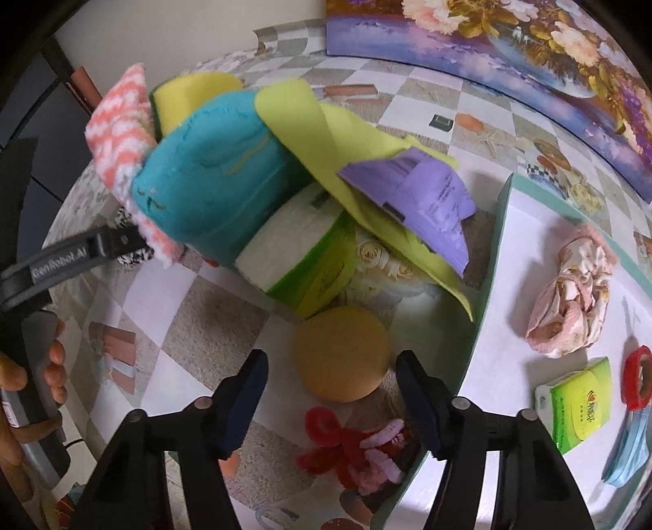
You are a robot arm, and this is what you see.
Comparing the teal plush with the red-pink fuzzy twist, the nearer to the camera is the teal plush.
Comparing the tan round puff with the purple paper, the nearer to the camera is the purple paper.
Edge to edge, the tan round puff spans 1.9 inches.
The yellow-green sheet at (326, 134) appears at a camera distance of 3.4 inches.
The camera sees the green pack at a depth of 3.3 inches.
